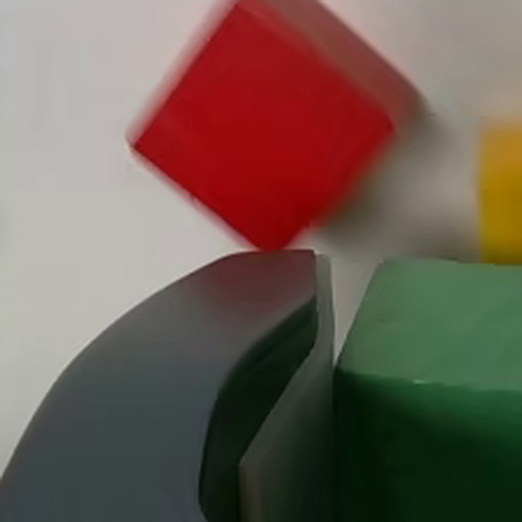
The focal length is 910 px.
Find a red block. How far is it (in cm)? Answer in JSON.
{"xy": [280, 107], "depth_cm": 16.4}
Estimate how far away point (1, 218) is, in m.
0.234
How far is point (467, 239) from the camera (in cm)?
21.2
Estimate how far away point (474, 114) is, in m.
0.196
